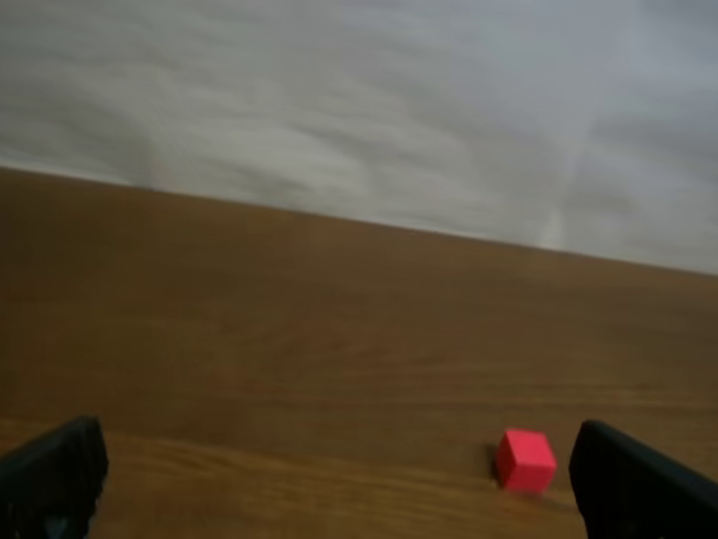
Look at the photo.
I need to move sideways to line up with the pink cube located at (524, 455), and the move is 4.3 inches to the right.
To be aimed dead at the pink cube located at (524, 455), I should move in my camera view down.
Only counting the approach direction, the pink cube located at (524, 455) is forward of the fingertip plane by 6.1 inches.
